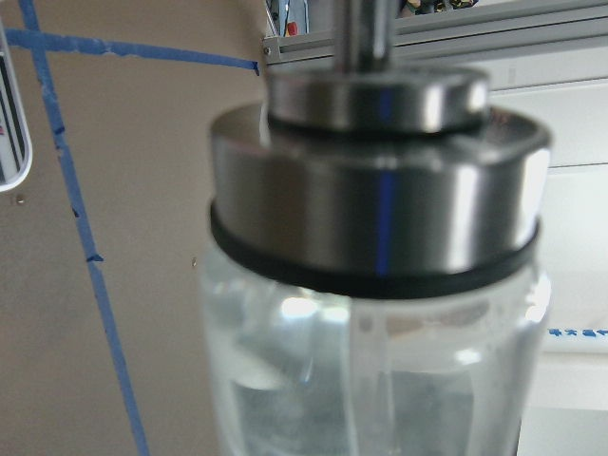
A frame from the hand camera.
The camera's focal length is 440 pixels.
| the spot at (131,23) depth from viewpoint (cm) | 32 |
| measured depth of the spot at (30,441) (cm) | 23 |
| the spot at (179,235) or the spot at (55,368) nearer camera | spot at (55,368) |
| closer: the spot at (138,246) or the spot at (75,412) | spot at (75,412) |
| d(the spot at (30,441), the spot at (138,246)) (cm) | 14 |
